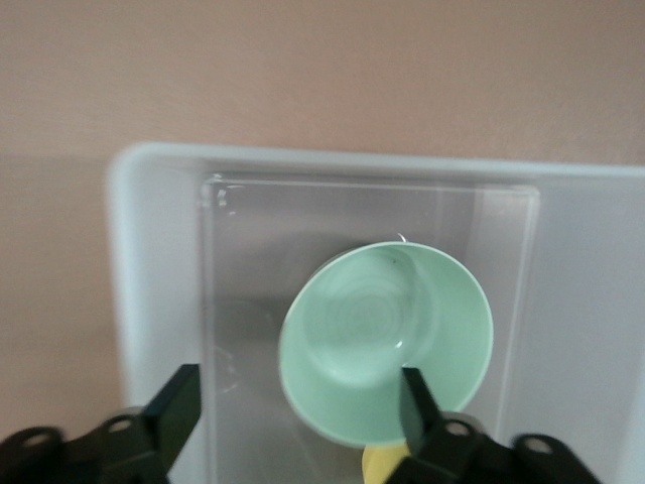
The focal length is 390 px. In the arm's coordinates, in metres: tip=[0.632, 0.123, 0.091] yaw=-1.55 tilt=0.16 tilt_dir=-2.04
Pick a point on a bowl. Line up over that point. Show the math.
Bowl: pixel (388, 337)
Spot straight below the gripper: (291, 327)
Offset right in the picture ≈ 0.068 m
Offset up in the picture ≈ -0.019 m
Picture right, in the arm's axes = (cos(yaw), sin(yaw)) = (cos(-1.55), sin(-1.55)) = (0.021, -1.000)
Picture up, in the arm's axes = (-sin(yaw), cos(yaw)) = (1.000, 0.021)
Move = offset right · picture right + offset up · picture up = 0.068 · (0.021, -1.000) + (-0.019) · (1.000, 0.021) = (-0.018, -0.068) m
Goal = tip + move = (0.632, 0.123) + (-0.018, -0.068) = (0.614, 0.055) m
Length of the move = √((-0.018)² + (-0.068)²) = 0.070 m
Lined up before the move (within 0.02 m)? 0.070 ≥ 0.02, so no
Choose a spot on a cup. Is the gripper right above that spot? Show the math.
Cup: pixel (382, 465)
Spot straight below the gripper: (291, 327)
Offset right in the picture ≈ 0.055 m
Offset up in the picture ≈ -0.092 m
Picture right, in the arm's axes = (cos(yaw), sin(yaw)) = (cos(-1.55), sin(-1.55)) = (0.021, -1.000)
Picture up, in the arm's axes = (-sin(yaw), cos(yaw)) = (1.000, 0.021)
Move = offset right · picture right + offset up · picture up = 0.055 · (0.021, -1.000) + (-0.092) · (1.000, 0.021) = (-0.091, -0.057) m
Goal = tip + move = (0.632, 0.123) + (-0.091, -0.057) = (0.541, 0.066) m
Length of the move = √((-0.091)² + (-0.057)²) = 0.107 m
Lined up (within 0.02 m)? 0.107 ≥ 0.02, so no
